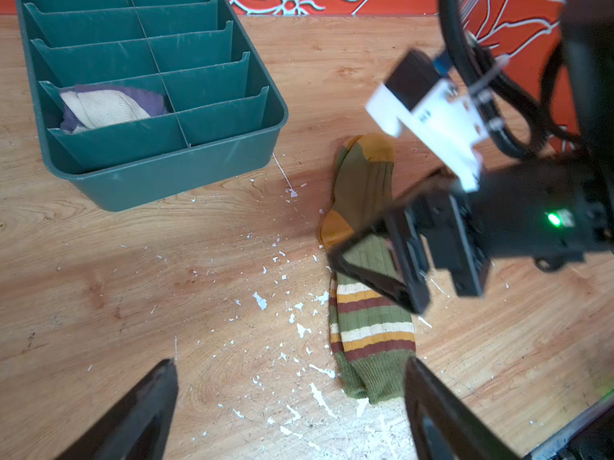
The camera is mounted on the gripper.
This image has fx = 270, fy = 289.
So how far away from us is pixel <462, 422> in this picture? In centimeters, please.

7.0 centimeters

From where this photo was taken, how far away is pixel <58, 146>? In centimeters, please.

23.5 centimeters

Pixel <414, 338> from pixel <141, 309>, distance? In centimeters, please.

30.0 centimeters

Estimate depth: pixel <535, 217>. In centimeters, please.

15.7 centimeters

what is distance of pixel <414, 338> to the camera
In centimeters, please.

32.2 centimeters

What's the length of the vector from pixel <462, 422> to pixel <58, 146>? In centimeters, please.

34.2 centimeters

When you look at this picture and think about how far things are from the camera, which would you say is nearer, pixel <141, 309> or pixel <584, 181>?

pixel <584, 181>

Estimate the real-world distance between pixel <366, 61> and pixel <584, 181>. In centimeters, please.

46.7 centimeters

